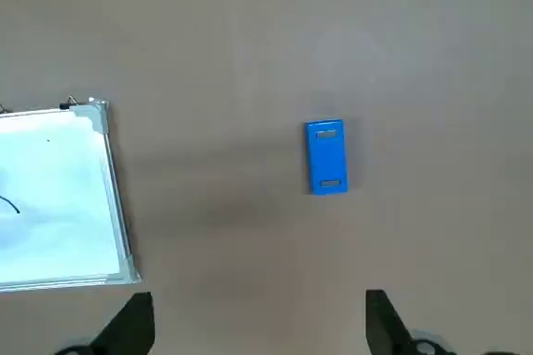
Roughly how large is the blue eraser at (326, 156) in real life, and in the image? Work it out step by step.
True size ≈ 10.7 cm
Edge pixels: (323, 120), (329, 193)
Size in the image = √((329 − 323)² + (193 − 120)²) = 73 px
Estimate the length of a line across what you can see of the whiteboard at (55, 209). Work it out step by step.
True size ≈ 29.5 cm
Edge pixels: (49, 110), (61, 285)
Size in the image = √((61 − 49)² + (285 − 110)²) = 175 px
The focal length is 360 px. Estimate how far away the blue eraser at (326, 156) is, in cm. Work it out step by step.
Distance = focal length × true size ÷ size in the image = 360 × 10.7 ÷ 73 = 52.8 cm
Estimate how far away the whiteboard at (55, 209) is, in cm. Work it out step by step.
Distance = focal length × true size ÷ size in the image = 360 × 29.5 ÷ 175 = 60.7 cm
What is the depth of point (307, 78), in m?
0.530
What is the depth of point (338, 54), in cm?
52.1
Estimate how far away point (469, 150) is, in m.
0.539
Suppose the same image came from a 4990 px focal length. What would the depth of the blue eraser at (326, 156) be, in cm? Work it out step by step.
Distance = focal length × true size ÷ size in the image = 4990 × 10.7 ÷ 73 = 731.4 cm
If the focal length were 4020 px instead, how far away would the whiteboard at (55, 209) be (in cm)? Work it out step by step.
Distance = focal length × true size ÷ size in the image = 4020 × 29.5 ÷ 175 = 677.7 cm
